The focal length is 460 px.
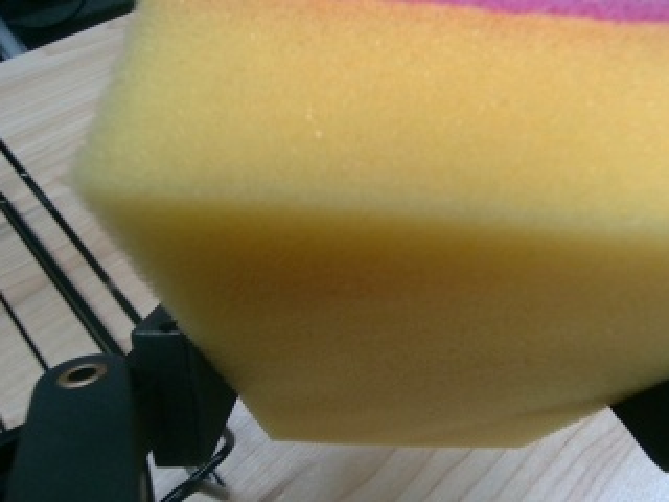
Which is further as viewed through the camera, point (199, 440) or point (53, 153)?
point (53, 153)

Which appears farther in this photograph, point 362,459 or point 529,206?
point 362,459

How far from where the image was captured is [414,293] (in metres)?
0.043

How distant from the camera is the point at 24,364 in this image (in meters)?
0.200

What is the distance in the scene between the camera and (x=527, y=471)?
0.169 m

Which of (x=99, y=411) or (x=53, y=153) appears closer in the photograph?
(x=99, y=411)

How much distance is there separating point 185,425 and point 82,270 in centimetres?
17.8

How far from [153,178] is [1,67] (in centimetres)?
36.4

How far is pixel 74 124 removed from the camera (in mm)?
280

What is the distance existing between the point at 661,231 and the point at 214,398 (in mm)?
69

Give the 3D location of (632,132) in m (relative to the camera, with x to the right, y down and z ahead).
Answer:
(0.023, -0.009, 0.033)

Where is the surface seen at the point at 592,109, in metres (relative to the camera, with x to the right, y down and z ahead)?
(0.020, -0.011, 0.034)

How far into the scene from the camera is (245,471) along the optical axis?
0.571 feet

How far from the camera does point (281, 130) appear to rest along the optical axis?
3.4cm

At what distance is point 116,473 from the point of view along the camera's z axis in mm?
51

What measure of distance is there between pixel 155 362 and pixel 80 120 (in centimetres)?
26.2

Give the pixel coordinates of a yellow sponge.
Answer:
[448,241]

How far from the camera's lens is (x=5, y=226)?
24.0cm
